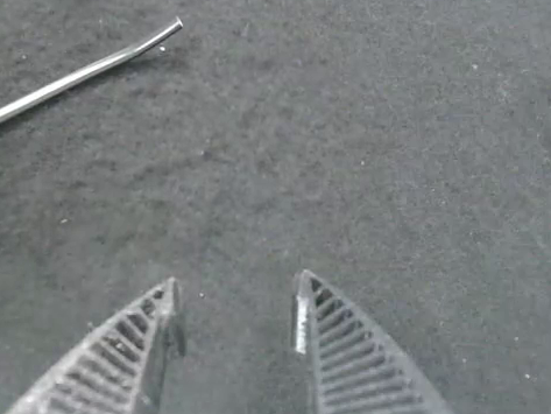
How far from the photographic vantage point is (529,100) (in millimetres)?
223

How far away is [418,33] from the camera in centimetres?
22.7

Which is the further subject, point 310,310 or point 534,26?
point 534,26

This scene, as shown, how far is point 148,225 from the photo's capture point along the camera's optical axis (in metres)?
0.17

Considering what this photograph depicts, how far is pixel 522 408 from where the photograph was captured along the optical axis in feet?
0.57

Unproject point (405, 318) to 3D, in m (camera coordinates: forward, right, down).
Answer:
(0.177, 0.043, 0.037)

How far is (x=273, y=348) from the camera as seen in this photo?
0.541 ft

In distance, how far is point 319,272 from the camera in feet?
0.58

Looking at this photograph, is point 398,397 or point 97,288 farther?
point 97,288

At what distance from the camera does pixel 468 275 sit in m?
0.19

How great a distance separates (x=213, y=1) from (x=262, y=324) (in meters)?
0.13

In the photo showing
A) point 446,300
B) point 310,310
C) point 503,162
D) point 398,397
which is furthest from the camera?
point 503,162

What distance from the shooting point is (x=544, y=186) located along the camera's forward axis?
0.683 feet

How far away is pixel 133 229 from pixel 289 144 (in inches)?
2.54

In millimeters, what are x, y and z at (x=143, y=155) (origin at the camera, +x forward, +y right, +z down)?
(182, -46, -18)

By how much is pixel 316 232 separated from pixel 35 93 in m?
0.11

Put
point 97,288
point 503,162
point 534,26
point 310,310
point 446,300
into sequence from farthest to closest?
point 534,26, point 503,162, point 446,300, point 97,288, point 310,310

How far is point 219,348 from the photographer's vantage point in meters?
0.16

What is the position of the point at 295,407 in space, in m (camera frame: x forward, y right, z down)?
(0.159, 0.006, 0.061)

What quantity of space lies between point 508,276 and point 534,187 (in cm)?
3.9

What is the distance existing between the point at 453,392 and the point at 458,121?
0.10m

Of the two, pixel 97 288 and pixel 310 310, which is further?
pixel 97 288

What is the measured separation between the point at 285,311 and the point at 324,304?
0.05 metres
